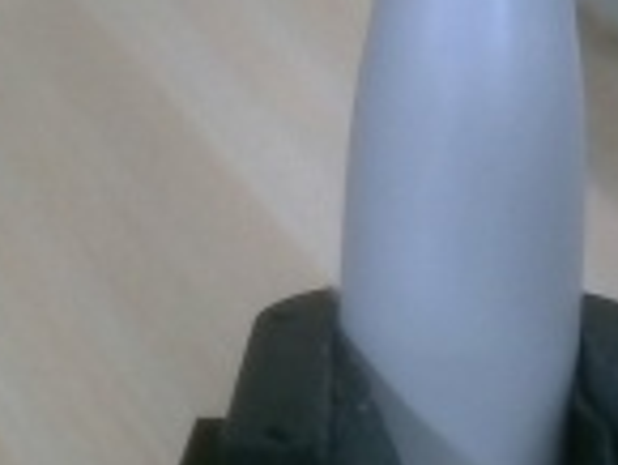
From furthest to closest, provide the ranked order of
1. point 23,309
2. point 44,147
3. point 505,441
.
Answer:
point 44,147 > point 23,309 > point 505,441

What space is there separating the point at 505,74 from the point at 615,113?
15.9 centimetres

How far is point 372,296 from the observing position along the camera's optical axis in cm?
8.7

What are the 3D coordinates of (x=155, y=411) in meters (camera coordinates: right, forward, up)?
(-0.034, 0.208, -0.041)

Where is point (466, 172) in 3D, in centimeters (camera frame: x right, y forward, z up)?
(1.4, 8.2, 0.5)

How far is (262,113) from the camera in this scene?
0.793 ft

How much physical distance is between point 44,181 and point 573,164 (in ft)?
0.59

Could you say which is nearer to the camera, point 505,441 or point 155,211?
point 505,441

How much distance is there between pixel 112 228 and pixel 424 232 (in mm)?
159

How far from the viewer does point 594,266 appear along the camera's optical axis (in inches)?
8.29

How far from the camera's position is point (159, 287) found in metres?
0.22

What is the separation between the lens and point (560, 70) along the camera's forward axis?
0.08 meters

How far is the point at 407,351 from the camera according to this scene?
8.5cm

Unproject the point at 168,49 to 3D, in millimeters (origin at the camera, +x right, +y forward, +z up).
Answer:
(-37, 255, 49)

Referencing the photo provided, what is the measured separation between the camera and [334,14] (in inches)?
9.97

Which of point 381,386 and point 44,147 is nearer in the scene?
point 381,386

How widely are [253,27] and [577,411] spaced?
0.19 metres

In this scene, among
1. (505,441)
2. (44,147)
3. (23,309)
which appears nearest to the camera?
(505,441)

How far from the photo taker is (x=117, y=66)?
25.4 cm

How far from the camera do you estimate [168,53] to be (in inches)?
10.01

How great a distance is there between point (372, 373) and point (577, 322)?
21 mm

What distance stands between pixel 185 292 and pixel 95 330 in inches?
0.89
